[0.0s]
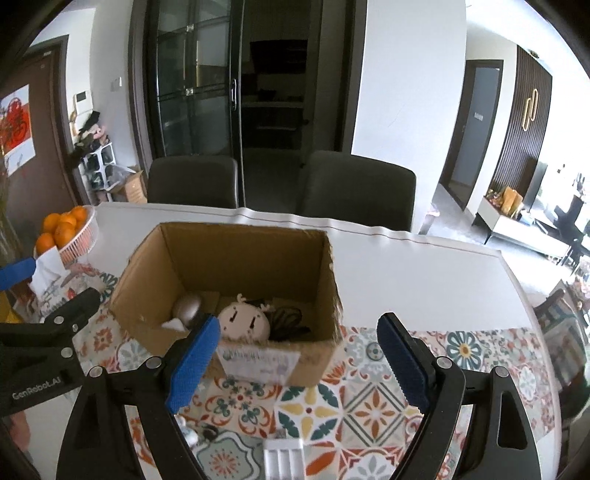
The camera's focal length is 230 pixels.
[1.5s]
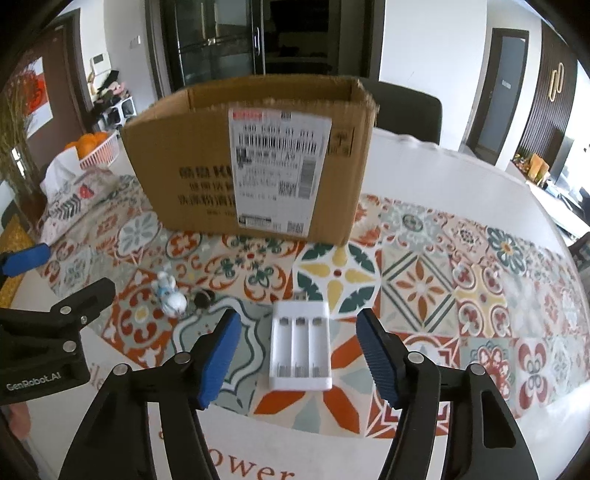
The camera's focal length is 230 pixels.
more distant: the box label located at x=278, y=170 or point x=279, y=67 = point x=279, y=67
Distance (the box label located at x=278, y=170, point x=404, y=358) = 16 centimeters
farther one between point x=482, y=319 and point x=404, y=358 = point x=482, y=319
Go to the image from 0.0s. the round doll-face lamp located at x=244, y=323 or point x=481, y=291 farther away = point x=481, y=291
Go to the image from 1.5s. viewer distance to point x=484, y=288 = 21 centimeters
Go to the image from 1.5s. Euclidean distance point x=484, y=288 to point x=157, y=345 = 37 centimeters
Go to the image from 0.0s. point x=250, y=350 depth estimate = 18 centimeters
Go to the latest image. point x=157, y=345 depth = 17 centimeters
